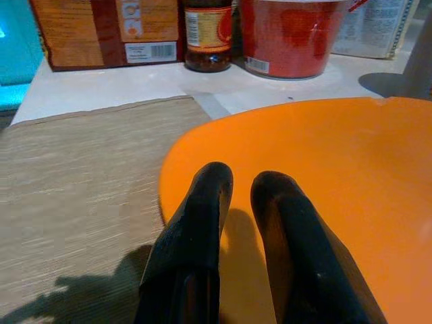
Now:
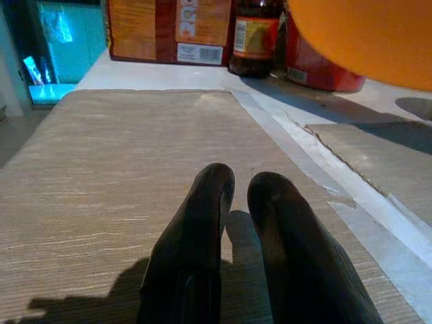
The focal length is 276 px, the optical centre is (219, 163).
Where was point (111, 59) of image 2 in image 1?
[52, 70]
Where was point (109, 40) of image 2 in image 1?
[45, 50]
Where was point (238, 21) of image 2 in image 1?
[188, 14]
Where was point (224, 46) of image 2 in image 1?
[177, 41]
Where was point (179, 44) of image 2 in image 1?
[127, 45]
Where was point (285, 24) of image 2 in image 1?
[239, 9]
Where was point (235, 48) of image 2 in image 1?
[189, 43]
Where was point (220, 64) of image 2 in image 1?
[175, 60]
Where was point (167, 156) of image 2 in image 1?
[135, 200]
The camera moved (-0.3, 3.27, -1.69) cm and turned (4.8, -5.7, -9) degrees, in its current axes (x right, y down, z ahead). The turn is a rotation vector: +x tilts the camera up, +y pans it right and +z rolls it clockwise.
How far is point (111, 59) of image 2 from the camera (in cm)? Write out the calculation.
Match in image 1: (52, 70)
Lens distortion: small
Corrected for the turn = (52, 70) rotated by (-4.8, 5.7, 9) degrees = (104, 78)
Disparity in y = 78 − 59 = 19 px
Pixels from centre = 78 − 163 = -85 px
Depth = (focal length × move down − pixels from centre × move ahead) / disparity = (276 × 3.27 − (-85) × (-1.69)) / 19 = (902.52 − 143.65) / 19 = 758.87 / 19 = 39.9 cm
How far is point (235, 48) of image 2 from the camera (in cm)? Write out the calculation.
Match in image 1: (189, 43)
Lens distortion: small
Corrected for the turn = (189, 43) rotated by (-4.8, 5.7, 9) degrees = (234, 69)
Disparity in y = 69 − 48 = 21 px
Pixels from centre = 69 − 163 = -94 px
Depth = (focal length × move down − pixels from centre × move ahead) / disparity = (276 × 3.27 − (-94) × (-1.69)) / 21 = (902.52 − 158.86) / 21 = 743.66 / 21 = 35.4 cm
